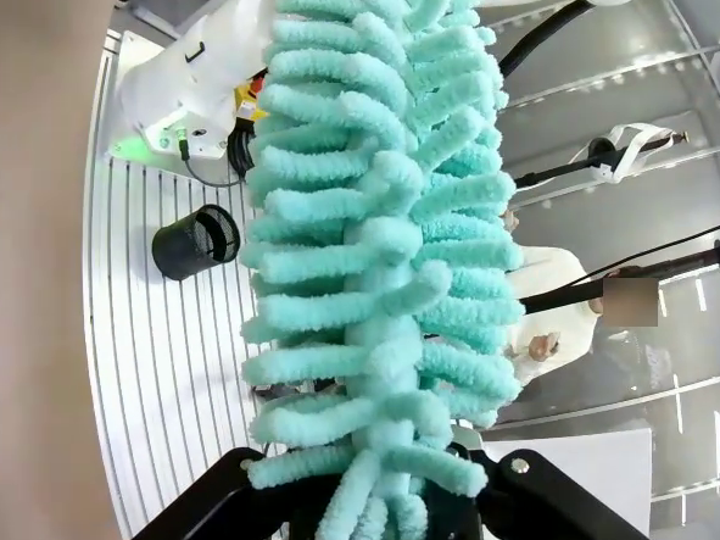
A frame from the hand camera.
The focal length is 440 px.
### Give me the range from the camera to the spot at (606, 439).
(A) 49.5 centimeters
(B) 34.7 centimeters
A

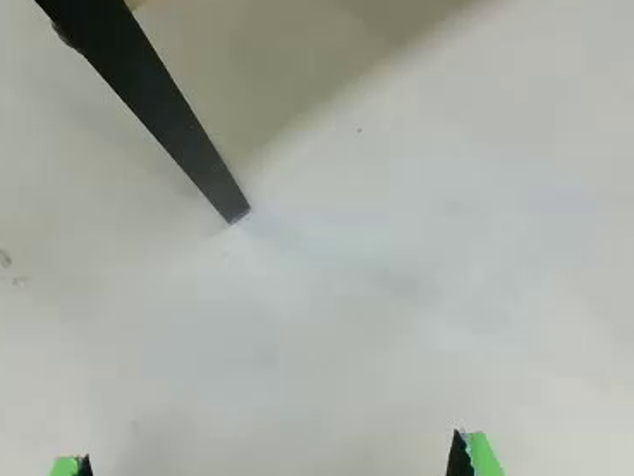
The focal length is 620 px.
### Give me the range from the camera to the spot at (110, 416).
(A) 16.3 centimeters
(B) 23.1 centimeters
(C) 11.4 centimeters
B

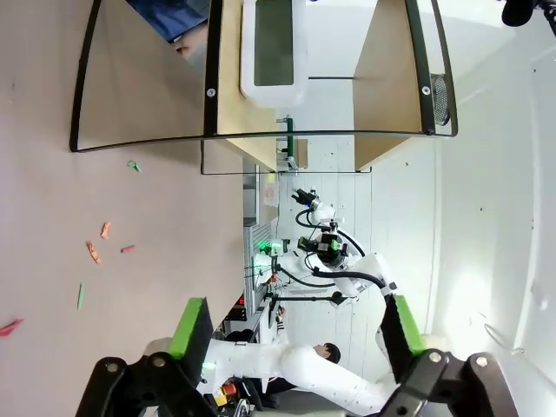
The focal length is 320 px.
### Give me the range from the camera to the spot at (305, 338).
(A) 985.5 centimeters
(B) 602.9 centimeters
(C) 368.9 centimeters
C

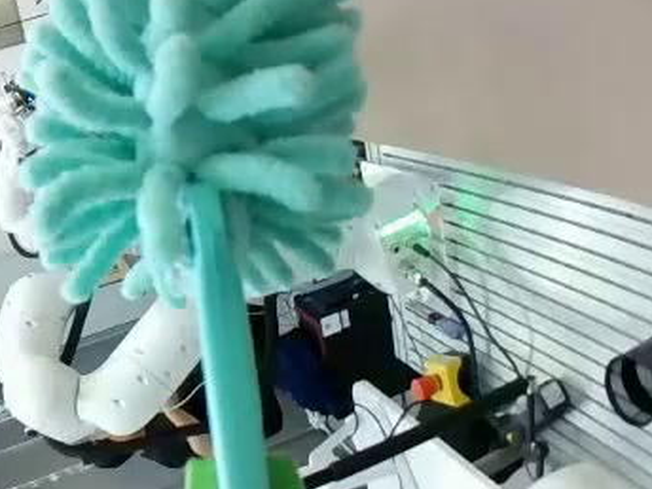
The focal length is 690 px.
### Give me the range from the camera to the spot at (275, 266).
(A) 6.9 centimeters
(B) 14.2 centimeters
B

